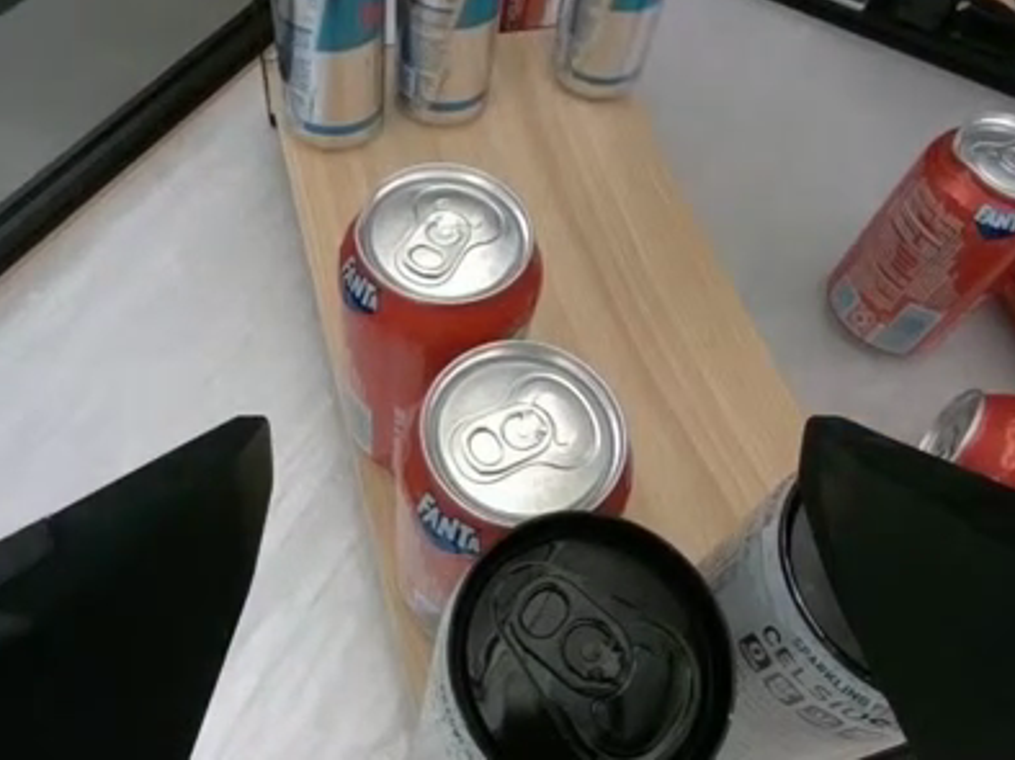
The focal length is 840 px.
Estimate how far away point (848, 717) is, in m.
0.162
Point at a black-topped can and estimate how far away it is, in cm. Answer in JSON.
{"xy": [580, 637], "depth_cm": 15.7}
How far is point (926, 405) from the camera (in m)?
0.427
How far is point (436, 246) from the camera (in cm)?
24.8
